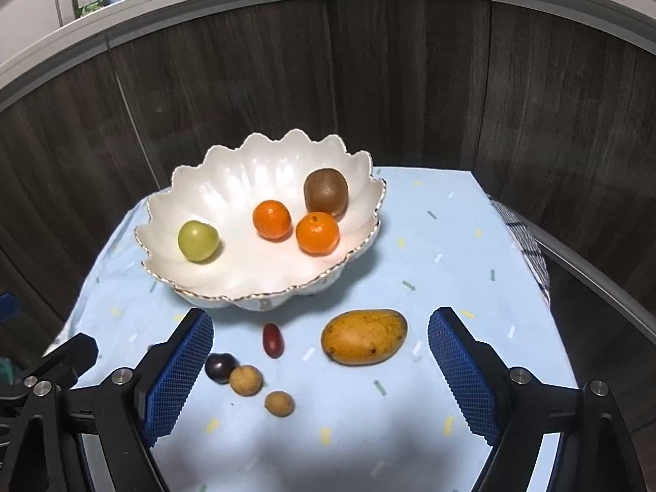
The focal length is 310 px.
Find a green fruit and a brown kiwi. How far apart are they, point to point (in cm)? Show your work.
Green fruit: at (197, 241), depth ≈ 32.7 cm
Brown kiwi: at (326, 191), depth ≈ 35.2 cm
Difference across the image ≈ 15.3 cm
Depth difference = 35.2 - 32.7 = 2.5 cm
Straight-line distance = √(difference across the image² + depth difference²) = √(15.3² + 2.5²) = 15.5 cm
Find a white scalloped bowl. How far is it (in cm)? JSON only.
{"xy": [163, 226], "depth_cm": 35.1}
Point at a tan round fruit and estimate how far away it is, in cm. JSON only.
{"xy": [246, 379], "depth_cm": 22.9}
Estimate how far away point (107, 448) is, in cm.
4.4
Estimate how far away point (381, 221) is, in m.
0.38
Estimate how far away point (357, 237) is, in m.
0.33
